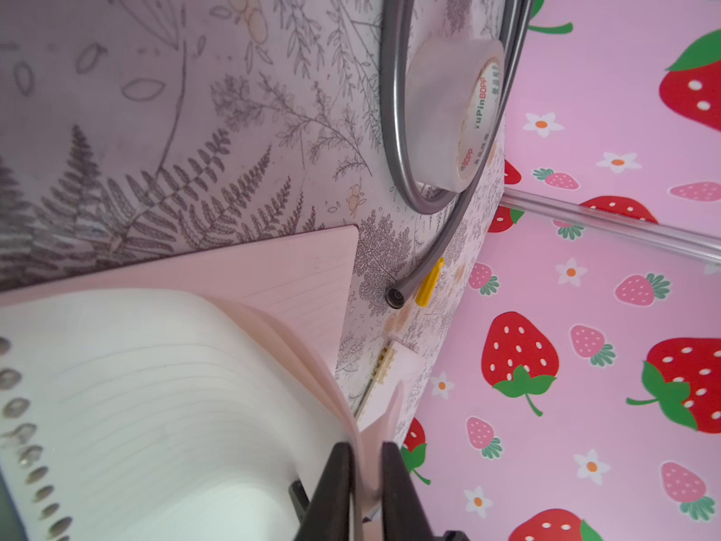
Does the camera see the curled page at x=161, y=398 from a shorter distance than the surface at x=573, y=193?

yes

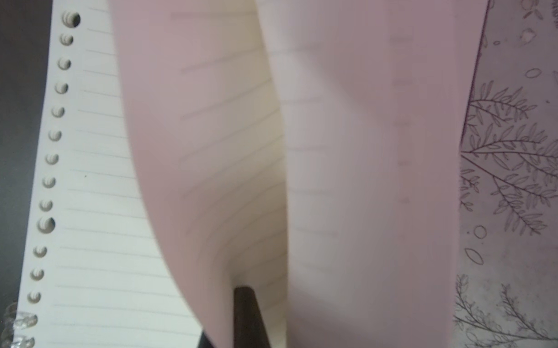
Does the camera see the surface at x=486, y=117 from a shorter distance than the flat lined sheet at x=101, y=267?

no

